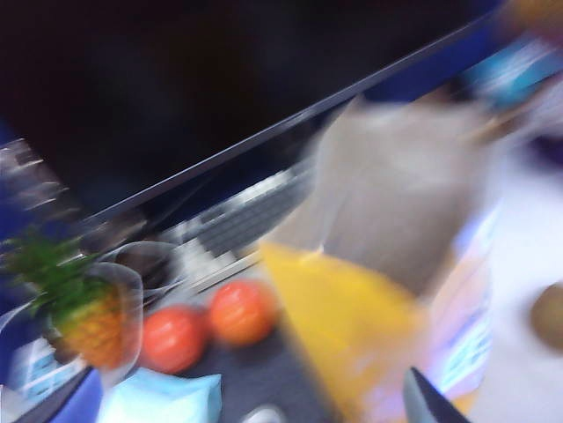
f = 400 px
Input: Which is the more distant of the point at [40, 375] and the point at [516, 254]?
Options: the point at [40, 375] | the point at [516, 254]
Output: the point at [40, 375]
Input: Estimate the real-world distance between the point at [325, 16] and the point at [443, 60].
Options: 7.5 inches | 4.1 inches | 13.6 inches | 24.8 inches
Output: 13.6 inches
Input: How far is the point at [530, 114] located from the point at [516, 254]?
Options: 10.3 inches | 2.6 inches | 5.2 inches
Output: 10.3 inches
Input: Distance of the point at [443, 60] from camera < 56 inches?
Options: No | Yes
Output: Yes
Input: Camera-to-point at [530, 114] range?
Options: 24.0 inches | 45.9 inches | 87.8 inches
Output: 24.0 inches
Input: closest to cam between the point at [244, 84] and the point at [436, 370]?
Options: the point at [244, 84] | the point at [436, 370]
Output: the point at [436, 370]
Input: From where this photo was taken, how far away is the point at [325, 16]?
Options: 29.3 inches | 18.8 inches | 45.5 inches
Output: 18.8 inches
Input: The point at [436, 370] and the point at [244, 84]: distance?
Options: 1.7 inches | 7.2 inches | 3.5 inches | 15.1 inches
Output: 15.1 inches
